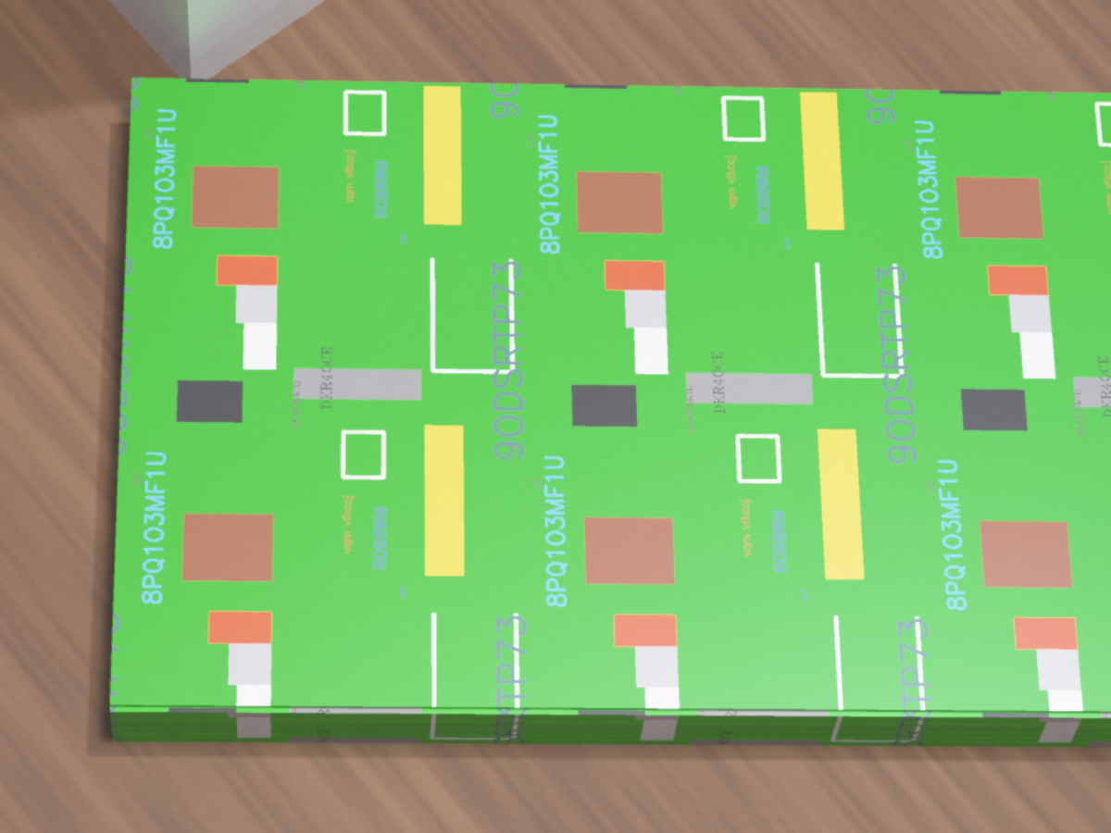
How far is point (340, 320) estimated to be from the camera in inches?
31.99

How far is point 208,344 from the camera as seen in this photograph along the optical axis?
808 mm

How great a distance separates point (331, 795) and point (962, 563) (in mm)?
134

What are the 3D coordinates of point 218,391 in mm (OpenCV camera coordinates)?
(-68, -5, 804)

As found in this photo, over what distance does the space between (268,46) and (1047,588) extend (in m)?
0.21

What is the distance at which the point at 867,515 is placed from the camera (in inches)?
31.49

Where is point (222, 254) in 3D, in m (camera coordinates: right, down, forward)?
(-0.068, -0.033, 0.818)

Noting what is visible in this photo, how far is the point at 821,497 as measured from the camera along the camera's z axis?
80.1cm

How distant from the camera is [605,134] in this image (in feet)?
2.74

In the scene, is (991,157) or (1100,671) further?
(991,157)

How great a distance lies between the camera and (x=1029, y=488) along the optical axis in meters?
0.81

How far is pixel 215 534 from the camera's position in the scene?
0.79m

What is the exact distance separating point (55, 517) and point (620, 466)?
0.12m

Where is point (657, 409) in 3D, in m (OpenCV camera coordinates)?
(0.021, -0.001, 0.808)

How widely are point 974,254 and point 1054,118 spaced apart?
1.51 inches

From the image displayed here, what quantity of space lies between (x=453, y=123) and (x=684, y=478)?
9.4 cm

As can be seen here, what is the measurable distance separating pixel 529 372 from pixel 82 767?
0.12m

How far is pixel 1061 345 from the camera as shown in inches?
32.27

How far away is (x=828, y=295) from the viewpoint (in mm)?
822
